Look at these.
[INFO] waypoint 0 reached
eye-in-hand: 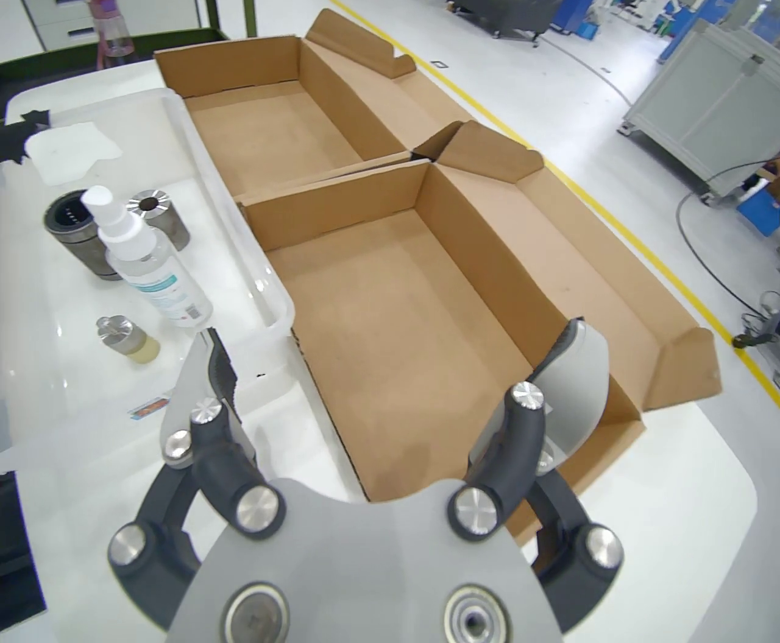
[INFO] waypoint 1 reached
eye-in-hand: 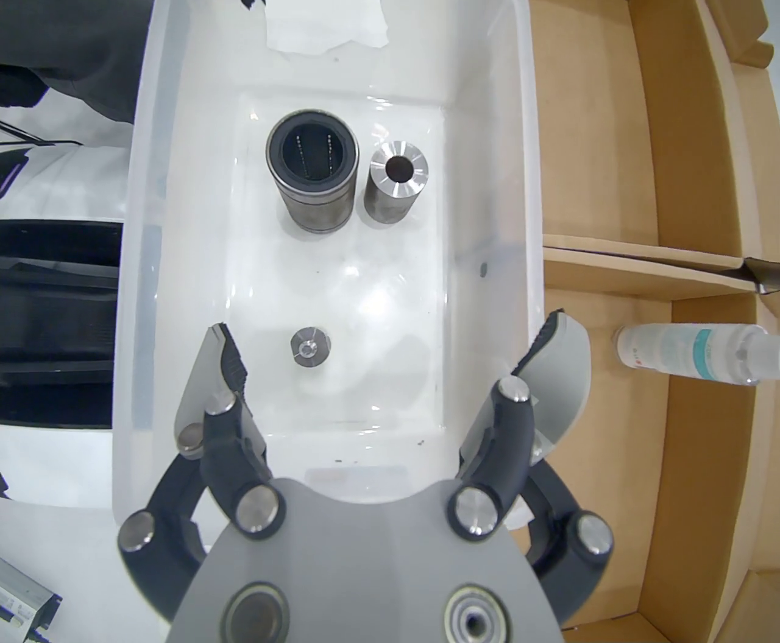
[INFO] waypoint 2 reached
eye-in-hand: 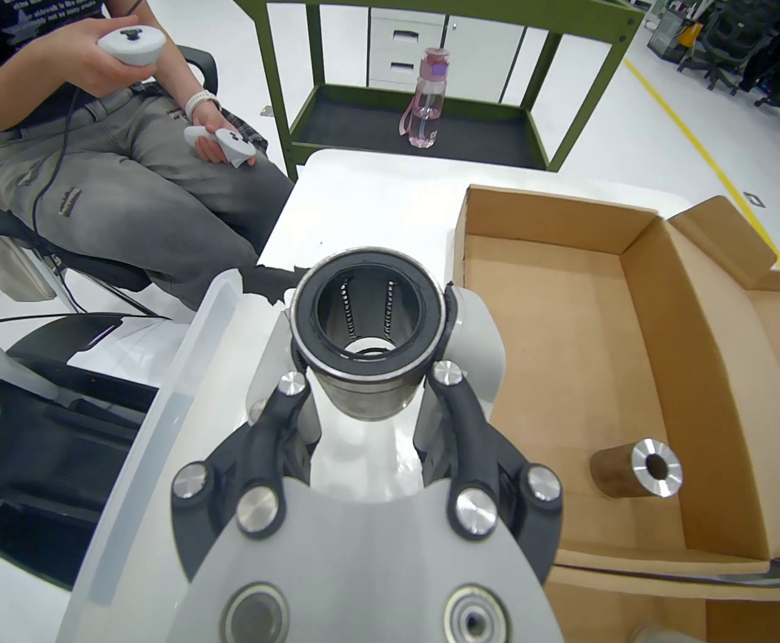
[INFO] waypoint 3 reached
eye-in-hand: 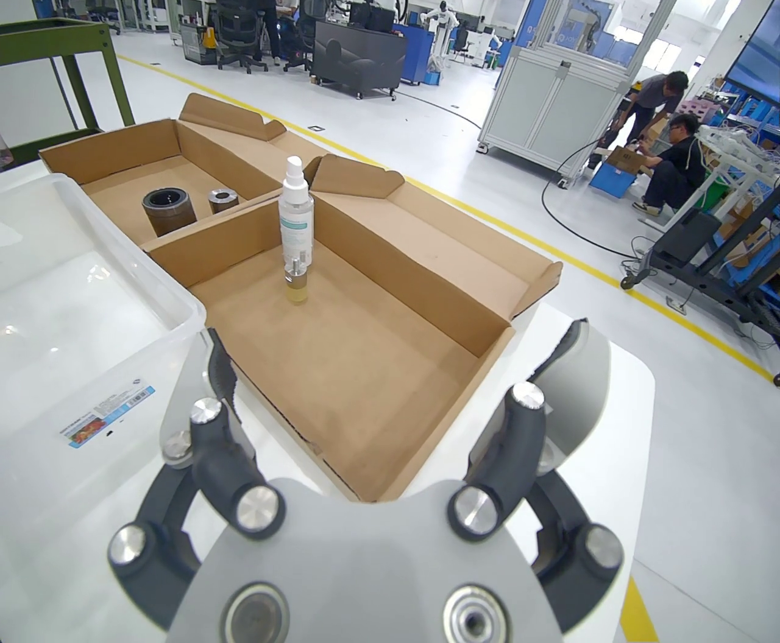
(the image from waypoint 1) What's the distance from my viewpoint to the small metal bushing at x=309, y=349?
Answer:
Approx. 17.3 centimetres.
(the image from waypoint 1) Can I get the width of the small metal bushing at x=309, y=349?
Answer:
Approx. 2.3 centimetres.
